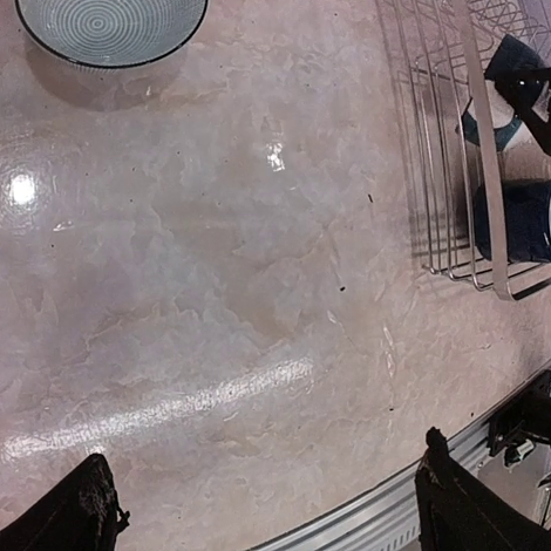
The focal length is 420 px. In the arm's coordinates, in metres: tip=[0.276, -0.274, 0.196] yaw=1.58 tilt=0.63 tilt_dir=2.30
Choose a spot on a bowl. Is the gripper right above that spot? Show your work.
Bowl: at (97, 28)
Spot straight below the gripper: (123, 337)
Offset right in the image ≈ -0.021 m
Offset up in the image ≈ 0.209 m
Image right, in the arm's axes = (cos(yaw), sin(yaw)) = (cos(1.58), sin(1.58)) = (-0.009, 1.000)
Image up, in the arm's axes = (-sin(yaw), cos(yaw)) = (-1.000, -0.009)
Move = offset right × image right + offset up × image up = -0.021 × (-0.009, 1.000) + 0.209 × (-1.000, -0.009) = (-0.209, -0.023) m
Target = tip + move = (0.276, -0.274) + (-0.209, -0.023) = (0.067, -0.297) m
Distance to move = √((-0.209)² + (-0.023)²) = 0.210 m
Lined up (within 0.02 m)? 0.210 ≥ 0.02, so no
